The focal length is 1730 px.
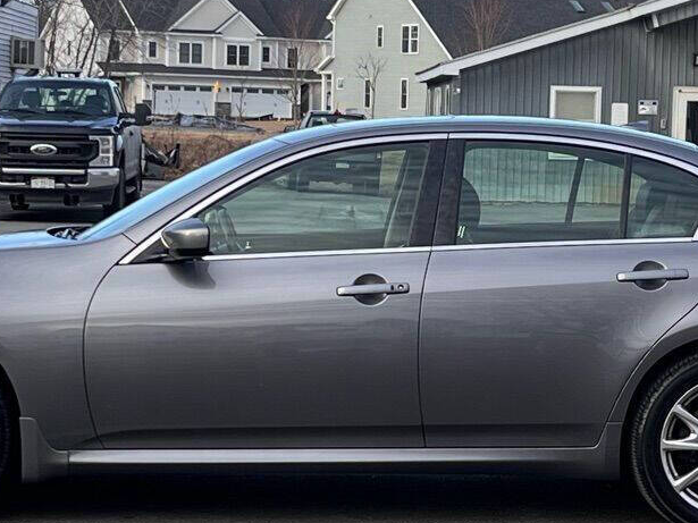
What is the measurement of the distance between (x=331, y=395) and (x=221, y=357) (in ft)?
1.37

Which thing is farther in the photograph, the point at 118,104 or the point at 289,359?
the point at 118,104

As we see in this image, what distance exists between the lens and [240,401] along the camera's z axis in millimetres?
6238

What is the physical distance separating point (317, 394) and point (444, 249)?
709 millimetres

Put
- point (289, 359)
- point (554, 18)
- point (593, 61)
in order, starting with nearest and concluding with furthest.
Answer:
point (289, 359) < point (593, 61) < point (554, 18)

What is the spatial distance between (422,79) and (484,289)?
35329 mm

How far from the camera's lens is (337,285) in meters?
6.25

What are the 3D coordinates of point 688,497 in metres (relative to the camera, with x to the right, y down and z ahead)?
(1.25, 0.87, 6.35)

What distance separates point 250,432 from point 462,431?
0.77 metres

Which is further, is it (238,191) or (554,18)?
(554,18)

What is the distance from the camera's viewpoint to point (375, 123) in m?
6.57

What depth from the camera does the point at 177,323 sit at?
6.21m

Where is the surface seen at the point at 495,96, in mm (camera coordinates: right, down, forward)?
(3029, -3402, 35923)

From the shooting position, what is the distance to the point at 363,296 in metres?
6.24

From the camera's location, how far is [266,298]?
20.4 ft

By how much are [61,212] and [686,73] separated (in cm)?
1387

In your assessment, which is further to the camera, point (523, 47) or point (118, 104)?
point (523, 47)

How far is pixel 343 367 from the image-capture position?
6225 millimetres

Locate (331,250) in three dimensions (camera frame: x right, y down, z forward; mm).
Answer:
(-62, -41, 6359)

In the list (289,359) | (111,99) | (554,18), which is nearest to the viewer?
(289,359)

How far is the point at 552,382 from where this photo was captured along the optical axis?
20.6ft

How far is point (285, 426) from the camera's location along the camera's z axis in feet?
20.6

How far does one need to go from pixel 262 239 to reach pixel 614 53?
97.9 ft
